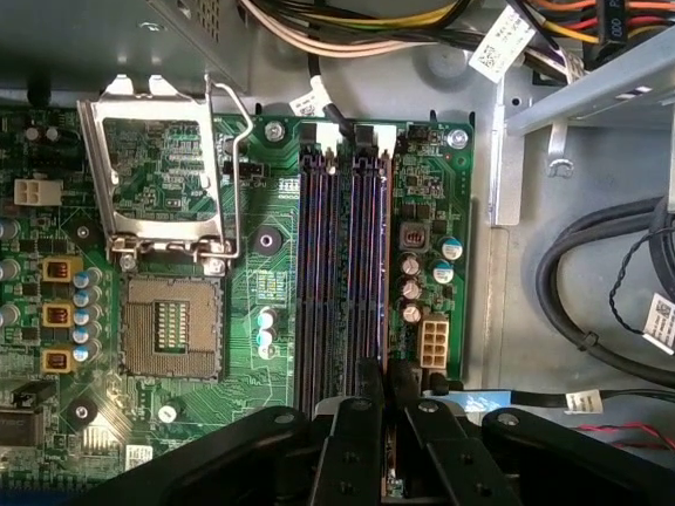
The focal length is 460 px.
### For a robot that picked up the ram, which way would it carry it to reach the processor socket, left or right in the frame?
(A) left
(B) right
(A) left

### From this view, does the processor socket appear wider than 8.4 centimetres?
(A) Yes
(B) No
(B) No

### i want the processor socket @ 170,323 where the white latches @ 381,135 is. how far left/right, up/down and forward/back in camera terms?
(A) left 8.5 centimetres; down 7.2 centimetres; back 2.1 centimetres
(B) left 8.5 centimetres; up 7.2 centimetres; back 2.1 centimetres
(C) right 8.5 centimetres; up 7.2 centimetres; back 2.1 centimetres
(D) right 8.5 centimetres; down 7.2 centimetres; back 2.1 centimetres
(C) right 8.5 centimetres; up 7.2 centimetres; back 2.1 centimetres

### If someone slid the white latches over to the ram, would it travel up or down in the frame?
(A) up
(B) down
(B) down

